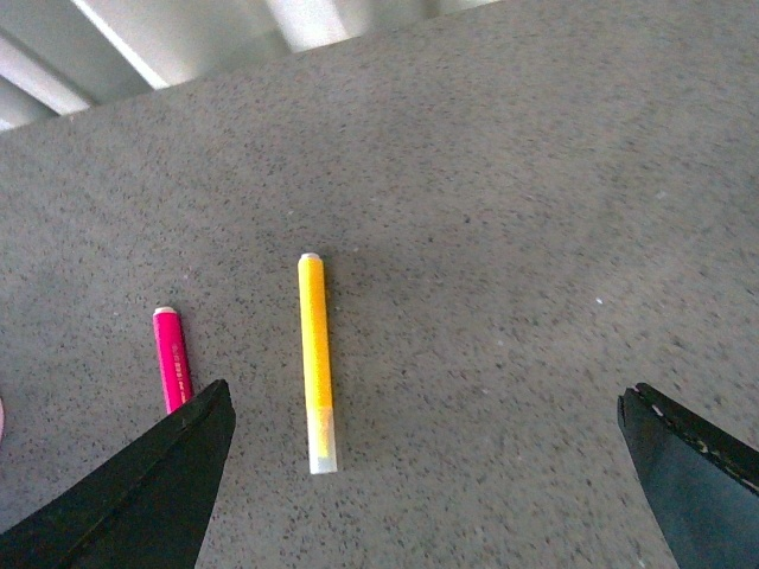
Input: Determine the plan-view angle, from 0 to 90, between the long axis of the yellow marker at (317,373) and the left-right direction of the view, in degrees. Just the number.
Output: 84
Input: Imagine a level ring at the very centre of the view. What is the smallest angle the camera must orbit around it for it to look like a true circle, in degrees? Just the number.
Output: 25
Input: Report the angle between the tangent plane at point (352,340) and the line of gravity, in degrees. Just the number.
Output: 90
